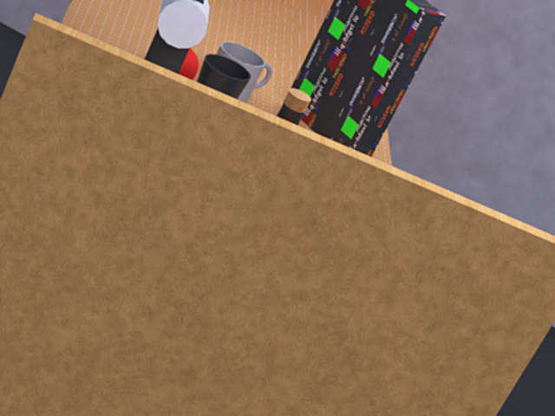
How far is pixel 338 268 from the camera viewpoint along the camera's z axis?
164.6cm

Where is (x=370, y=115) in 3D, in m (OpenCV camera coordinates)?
(0.159, -0.158, 2.551)

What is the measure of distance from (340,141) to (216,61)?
0.290 metres

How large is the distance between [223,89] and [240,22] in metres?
0.618

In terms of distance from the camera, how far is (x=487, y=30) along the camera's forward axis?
14.743 feet

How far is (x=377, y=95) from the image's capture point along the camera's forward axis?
2541mm

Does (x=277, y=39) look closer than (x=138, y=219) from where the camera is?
No

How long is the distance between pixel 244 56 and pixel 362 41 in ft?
0.717

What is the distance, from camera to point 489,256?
1636mm

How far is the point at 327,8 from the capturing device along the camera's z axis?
3327 millimetres

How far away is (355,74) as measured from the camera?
2.575 meters

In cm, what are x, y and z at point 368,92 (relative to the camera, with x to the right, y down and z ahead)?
(15.7, -19.8, 255.4)

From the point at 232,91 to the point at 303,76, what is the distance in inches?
11.58

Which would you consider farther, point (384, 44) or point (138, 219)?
point (384, 44)

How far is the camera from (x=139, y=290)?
5.457 ft

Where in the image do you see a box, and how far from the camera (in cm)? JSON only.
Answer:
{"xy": [364, 67], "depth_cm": 256.1}

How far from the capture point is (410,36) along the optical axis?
2.491 meters

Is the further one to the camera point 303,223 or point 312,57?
point 312,57
